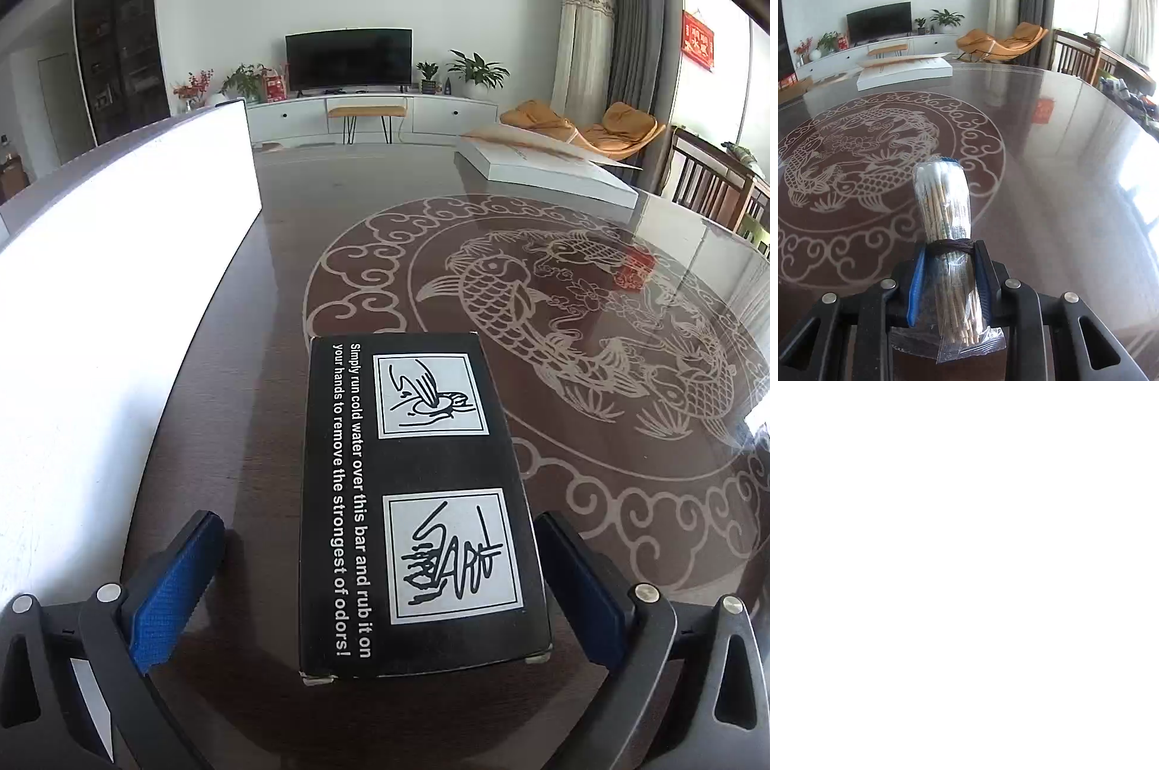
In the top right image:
[INFO] closer to viewer the flat white box at (903, 69) vs the point at (1035, 303): point at (1035, 303)
[INFO] more distant: the point at (898, 67) or the point at (1072, 258): point at (898, 67)
[INFO] d_depth(the point at (1044, 61), the point at (997, 248)) (cm): 173.8
[INFO] the point at (785, 153) camera range (cm): 20.5
[INFO] the point at (953, 114) depth (cm): 26.8
